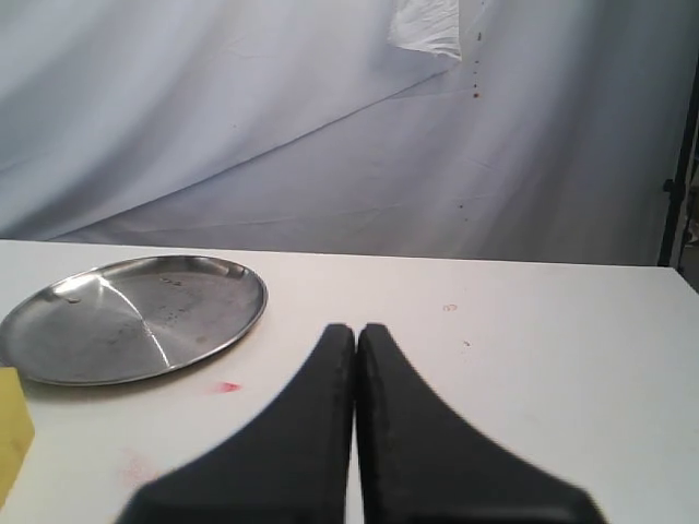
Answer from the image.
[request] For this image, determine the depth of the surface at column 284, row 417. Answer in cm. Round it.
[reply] 8 cm
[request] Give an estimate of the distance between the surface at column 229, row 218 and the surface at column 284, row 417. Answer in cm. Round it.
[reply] 124 cm
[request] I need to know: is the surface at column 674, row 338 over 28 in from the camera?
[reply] No
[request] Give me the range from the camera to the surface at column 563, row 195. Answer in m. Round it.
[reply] 1.22 m
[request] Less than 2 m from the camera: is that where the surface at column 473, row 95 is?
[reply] Yes
